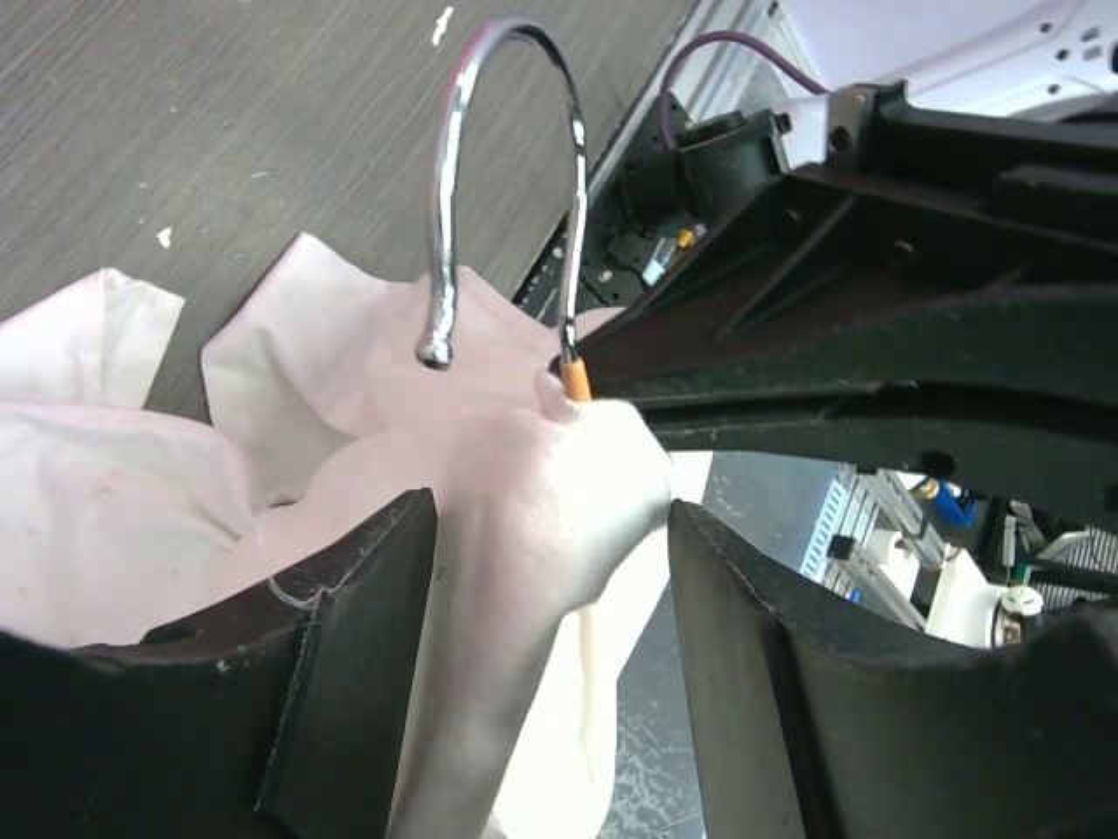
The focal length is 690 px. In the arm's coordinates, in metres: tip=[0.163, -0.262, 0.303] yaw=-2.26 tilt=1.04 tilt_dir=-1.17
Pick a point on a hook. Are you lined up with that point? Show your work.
Hook: at (577, 385)
Spot straight below the gripper: (549, 500)
Offset right in the image ≈ -0.002 m
Offset up in the image ≈ 0.024 m
Image right, in the arm's axes = (cos(yaw), sin(yaw)) = (cos(-2.26), sin(-2.26)) = (-0.636, -0.772)
Image up, in the arm's axes = (-sin(yaw), cos(yaw)) = (0.772, -0.636)
Move = offset right × image right + offset up × image up = -0.002 × (-0.636, -0.772) + 0.024 × (0.772, -0.636) = (0.020, -0.014) m
New position = tip + move = (0.163, -0.262) + (0.020, -0.014) = (0.183, -0.276) m
Length of the move = √(0.020² + (-0.014)²) = 0.024 m
Lined up (within 0.02 m)? 0.024 ≥ 0.02, so no
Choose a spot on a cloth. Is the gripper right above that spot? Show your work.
Cloth: at (332, 423)
Spot straight below the gripper: (549, 500)
Offset right in the image ≈ 0.060 m (as if seen from straight overhead; perspective puts the point's pixel left of the landing spot)
Offset up in the image ≈ 0.011 m
Image right, in the arm's axes = (cos(yaw), sin(yaw)) = (cos(-2.26), sin(-2.26)) = (-0.636, -0.772)
Image up, in the arm's axes = (-sin(yaw), cos(yaw)) = (0.772, -0.636)
Move = offset right × image right + offset up × image up = 0.060 × (-0.636, -0.772) + 0.011 × (0.772, -0.636) = (-0.030, -0.053) m
New position = tip + move = (0.163, -0.262) + (-0.030, -0.053) = (0.133, -0.315) m
Length of the move = √((-0.030)² + (-0.053)²) = 0.061 m
Lined up (within 0.02 m)? 0.061 ≥ 0.02, so no
